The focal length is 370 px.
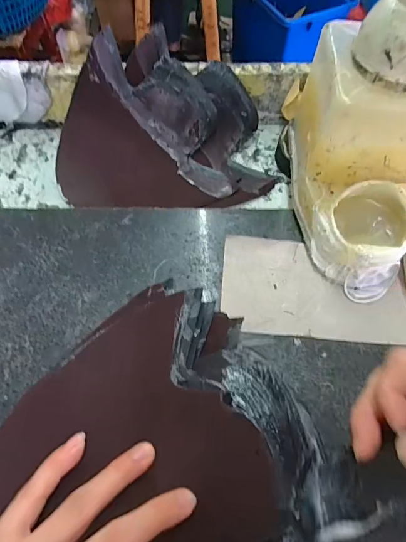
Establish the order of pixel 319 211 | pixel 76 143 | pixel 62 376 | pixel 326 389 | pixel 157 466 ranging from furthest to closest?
pixel 76 143 → pixel 319 211 → pixel 326 389 → pixel 62 376 → pixel 157 466

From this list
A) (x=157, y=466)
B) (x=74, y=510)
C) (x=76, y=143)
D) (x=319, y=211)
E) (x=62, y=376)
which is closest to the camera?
(x=74, y=510)

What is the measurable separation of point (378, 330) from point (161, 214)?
229mm

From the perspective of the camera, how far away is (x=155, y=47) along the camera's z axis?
38.7 cm

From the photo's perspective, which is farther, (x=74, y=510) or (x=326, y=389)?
(x=326, y=389)

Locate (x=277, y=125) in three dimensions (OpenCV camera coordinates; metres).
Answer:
(0.095, -0.186, 0.467)

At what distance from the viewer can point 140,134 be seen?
41.9cm

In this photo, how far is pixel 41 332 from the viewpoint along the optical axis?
317mm

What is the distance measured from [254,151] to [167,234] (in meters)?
0.165

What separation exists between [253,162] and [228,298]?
0.623 ft

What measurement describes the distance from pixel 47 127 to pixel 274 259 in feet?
1.096

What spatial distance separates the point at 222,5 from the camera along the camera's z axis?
1.667 m

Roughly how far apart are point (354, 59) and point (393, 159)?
87 millimetres

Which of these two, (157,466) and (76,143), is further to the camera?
(76,143)

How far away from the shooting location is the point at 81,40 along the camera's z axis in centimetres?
145.1

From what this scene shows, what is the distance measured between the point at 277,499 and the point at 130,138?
0.375 metres

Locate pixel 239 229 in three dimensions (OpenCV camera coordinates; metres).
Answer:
(0.036, -0.041, 0.364)

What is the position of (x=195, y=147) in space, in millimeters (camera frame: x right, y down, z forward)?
(-9, -143, 423)

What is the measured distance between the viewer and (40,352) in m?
0.309

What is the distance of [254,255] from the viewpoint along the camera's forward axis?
0.347m

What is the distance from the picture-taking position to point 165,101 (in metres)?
0.408

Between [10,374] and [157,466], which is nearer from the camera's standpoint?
[157,466]

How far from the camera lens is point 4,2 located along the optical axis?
0.898 meters
